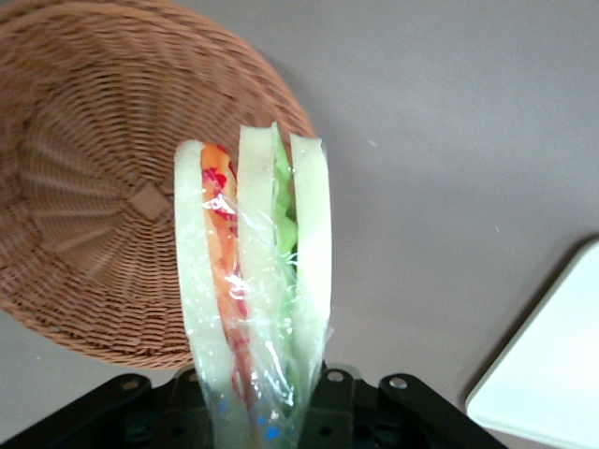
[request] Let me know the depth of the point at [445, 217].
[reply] around 13.3 inches
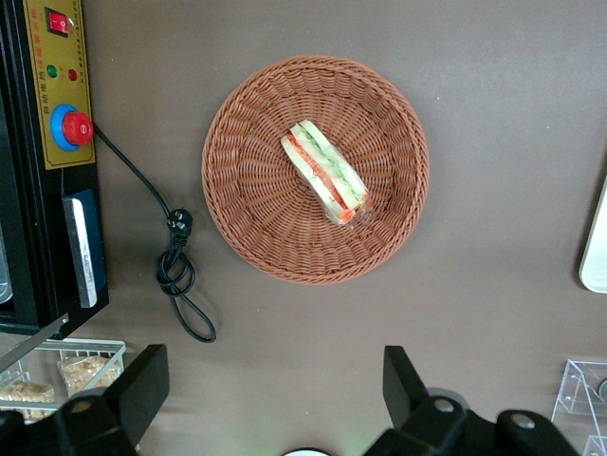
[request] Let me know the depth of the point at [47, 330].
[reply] around 18.2 inches
